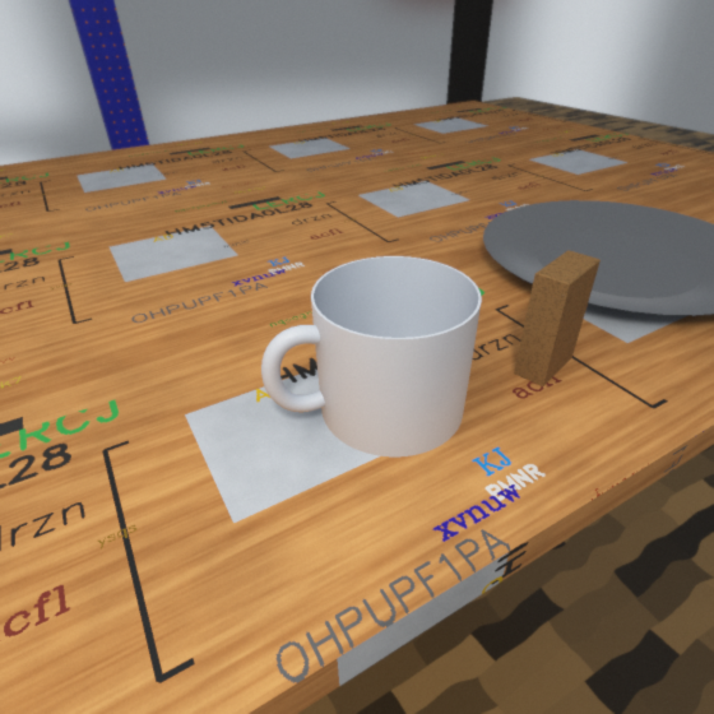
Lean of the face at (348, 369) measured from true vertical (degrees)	1
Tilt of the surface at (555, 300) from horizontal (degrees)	90
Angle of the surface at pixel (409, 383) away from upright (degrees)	1
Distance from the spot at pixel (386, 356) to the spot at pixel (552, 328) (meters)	0.12
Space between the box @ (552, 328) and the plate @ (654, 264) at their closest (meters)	0.05
